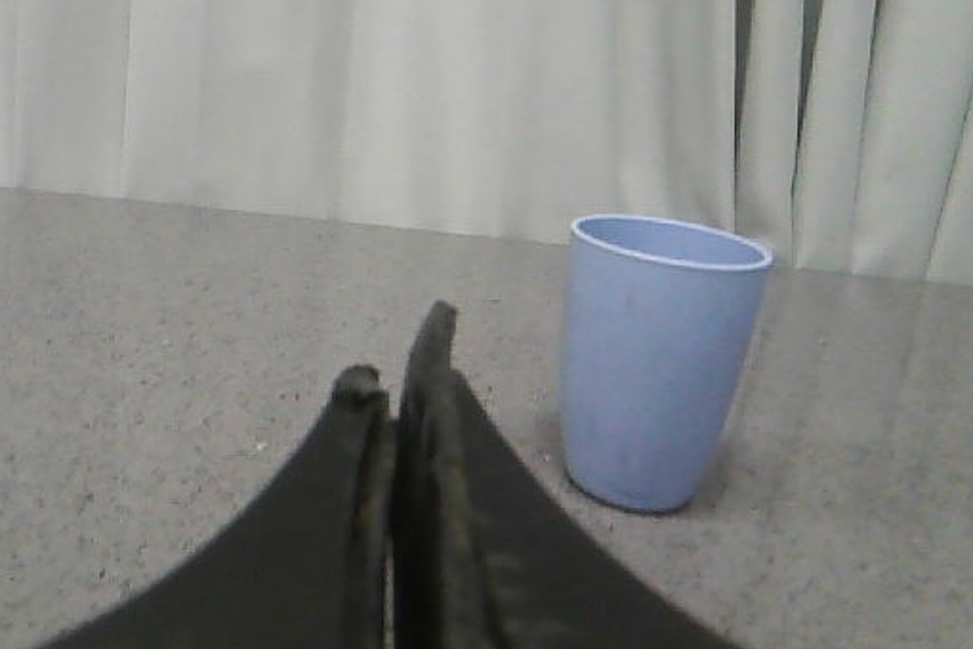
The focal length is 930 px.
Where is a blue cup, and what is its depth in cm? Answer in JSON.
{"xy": [662, 291], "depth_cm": 34.2}
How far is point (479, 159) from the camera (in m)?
0.794
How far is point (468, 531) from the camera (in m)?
0.080
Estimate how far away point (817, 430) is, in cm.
47.7
